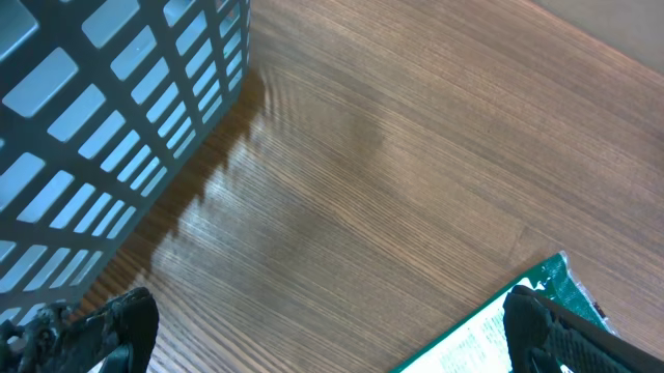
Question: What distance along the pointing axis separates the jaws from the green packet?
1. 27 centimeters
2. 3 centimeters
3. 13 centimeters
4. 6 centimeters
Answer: 3

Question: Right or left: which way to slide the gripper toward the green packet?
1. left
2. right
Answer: 2

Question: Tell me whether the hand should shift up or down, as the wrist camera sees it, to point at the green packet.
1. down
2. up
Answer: 1

